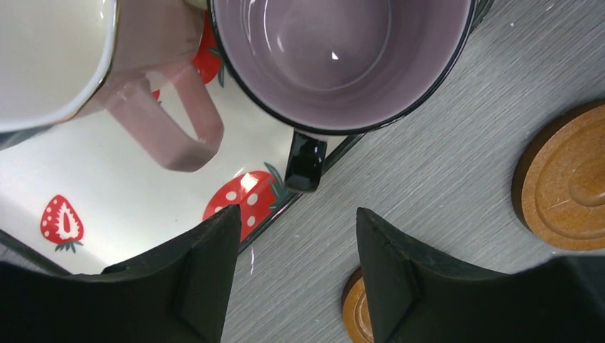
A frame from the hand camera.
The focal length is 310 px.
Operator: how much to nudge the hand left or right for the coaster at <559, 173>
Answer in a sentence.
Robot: Lining my fingers up with the coaster at <559, 173> takes a sideways move of 17.6cm to the right.
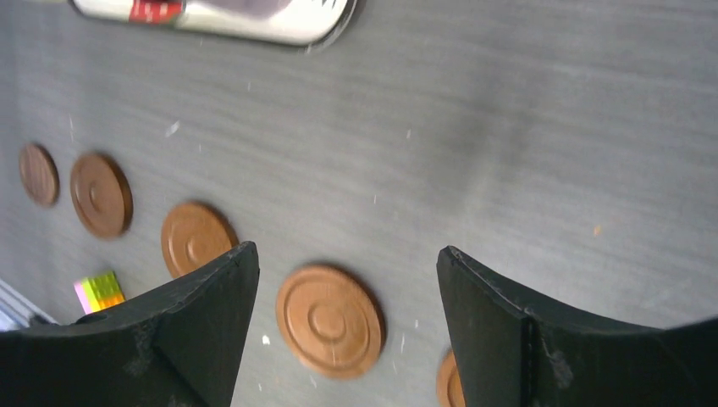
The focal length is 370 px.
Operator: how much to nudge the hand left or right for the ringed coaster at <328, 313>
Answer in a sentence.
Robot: Lining my fingers up with the ringed coaster at <328, 313> takes a sideways move of 2.1cm to the left.
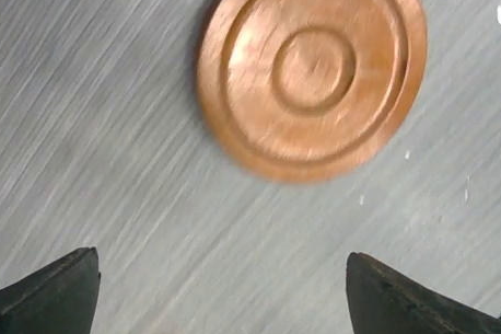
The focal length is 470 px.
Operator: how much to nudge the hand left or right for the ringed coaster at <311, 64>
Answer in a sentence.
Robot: Lining my fingers up with the ringed coaster at <311, 64> takes a sideways move of 4.0cm to the right.
